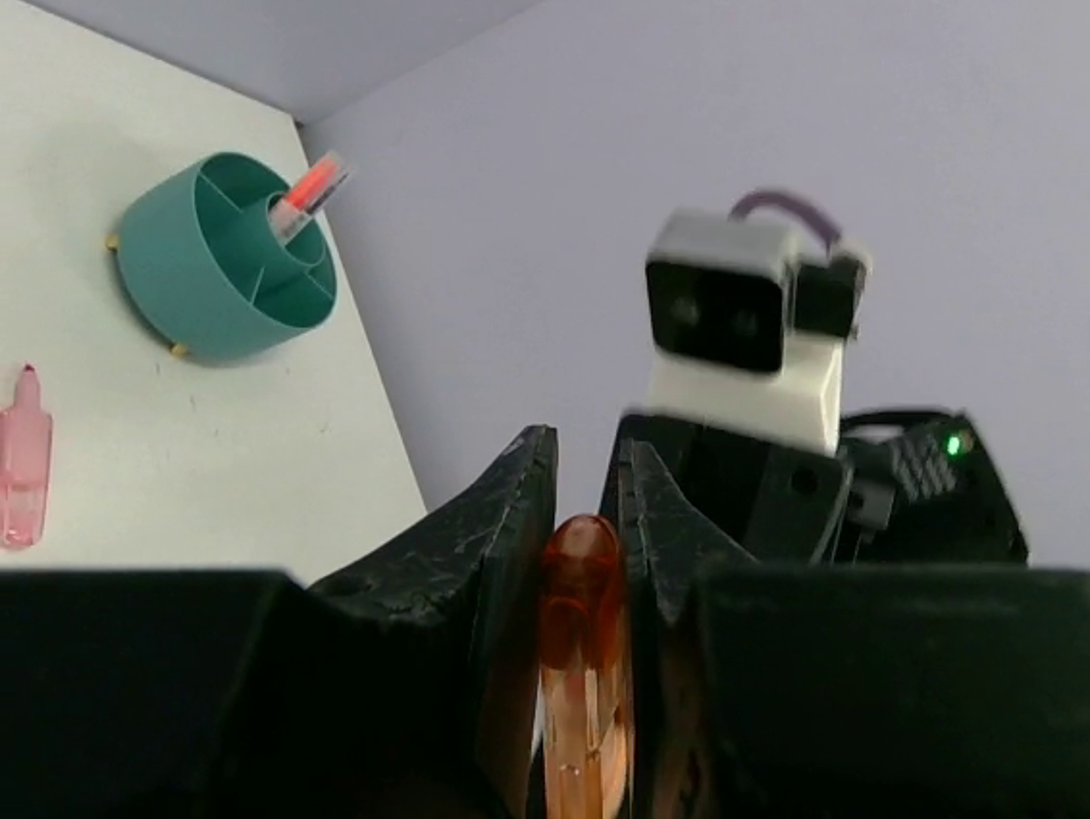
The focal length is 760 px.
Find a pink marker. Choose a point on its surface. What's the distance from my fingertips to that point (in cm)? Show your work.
Where the fingertips would meet: at (585, 452), depth ≈ 14.9 cm
Pink marker: at (24, 422), depth ≈ 44.5 cm
Ahead = object depth − fingertip depth = 44.5 − 14.9 = 29.6 cm
Right of the fingertips ≈ -34.6 cm
Down from the fingertips ≈ 1.6 cm
Straight-line distance = √(ahead² + right² + down²) = √(29.6² + (-34.6)² + 1.6²) = 45.6 cm
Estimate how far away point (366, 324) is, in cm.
89.7
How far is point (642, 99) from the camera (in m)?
0.806
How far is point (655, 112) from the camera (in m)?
0.803
